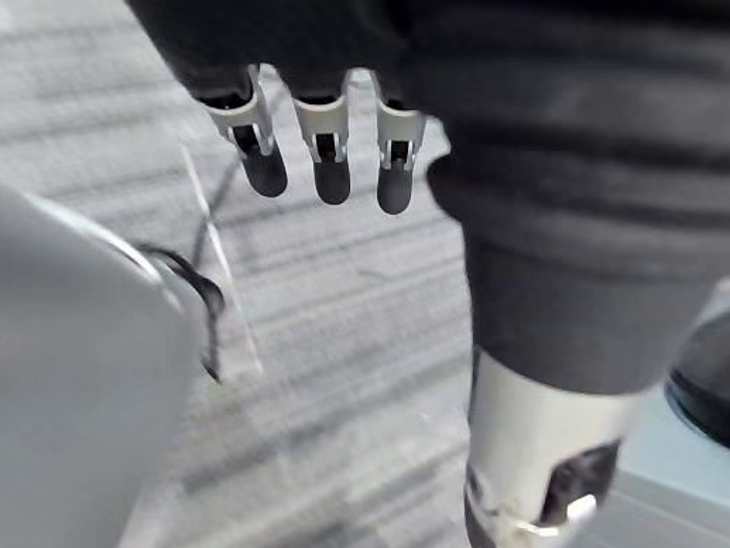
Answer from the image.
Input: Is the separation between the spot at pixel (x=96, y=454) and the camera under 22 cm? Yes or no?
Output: Yes
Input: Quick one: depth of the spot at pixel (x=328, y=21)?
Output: About 5.9 cm
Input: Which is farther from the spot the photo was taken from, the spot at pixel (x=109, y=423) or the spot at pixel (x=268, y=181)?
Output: The spot at pixel (x=268, y=181)
